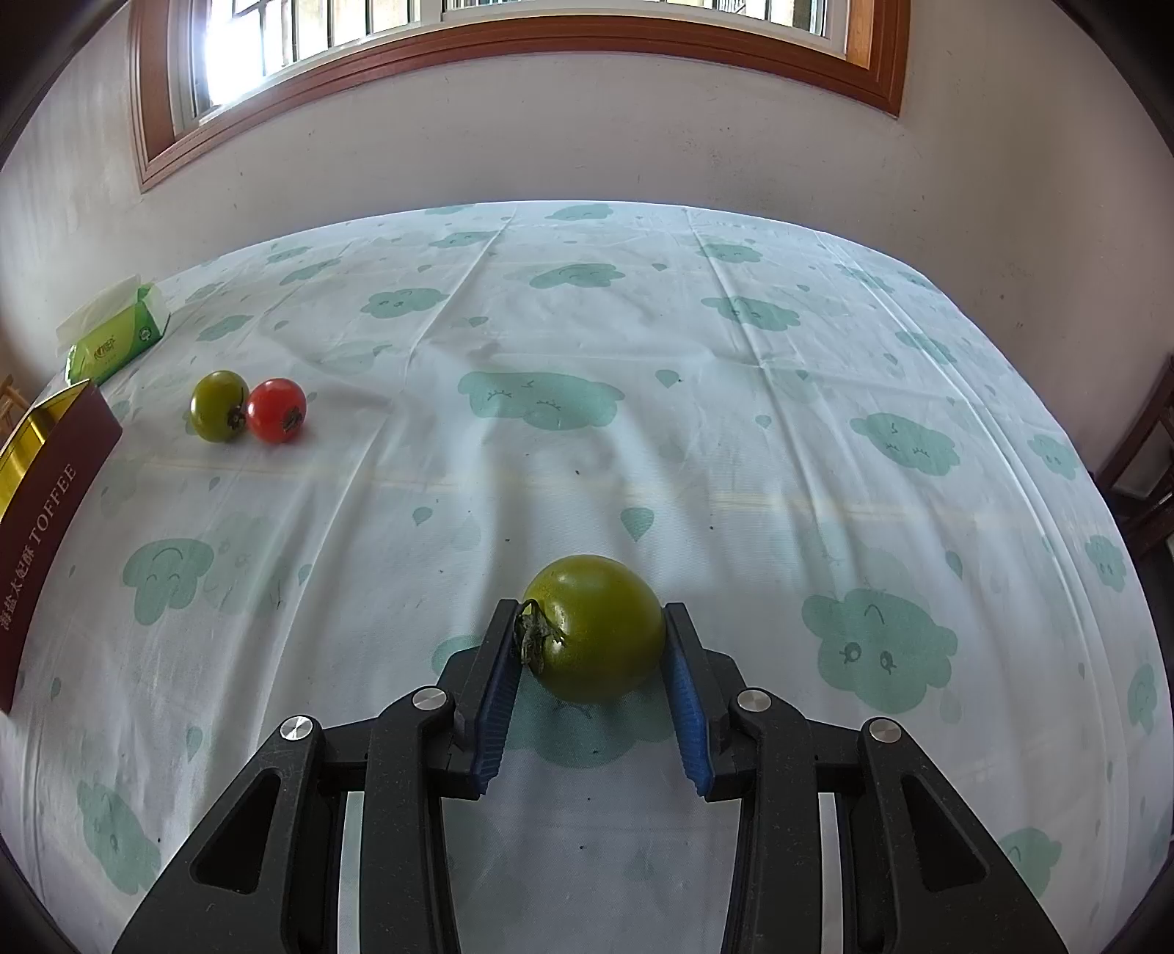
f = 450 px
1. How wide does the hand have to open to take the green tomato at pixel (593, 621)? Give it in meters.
0.036 meters
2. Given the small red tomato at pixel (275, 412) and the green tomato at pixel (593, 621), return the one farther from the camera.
the small red tomato
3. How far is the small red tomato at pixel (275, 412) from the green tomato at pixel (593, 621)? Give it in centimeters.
16.9 centimeters
